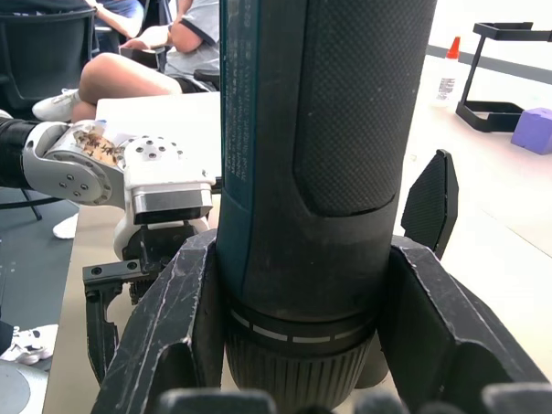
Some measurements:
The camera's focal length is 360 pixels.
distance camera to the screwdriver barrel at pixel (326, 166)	60 millimeters
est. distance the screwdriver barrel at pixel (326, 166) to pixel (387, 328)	44 millimeters
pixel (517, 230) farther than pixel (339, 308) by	269 millimeters
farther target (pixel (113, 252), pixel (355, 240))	Pixel (113, 252)
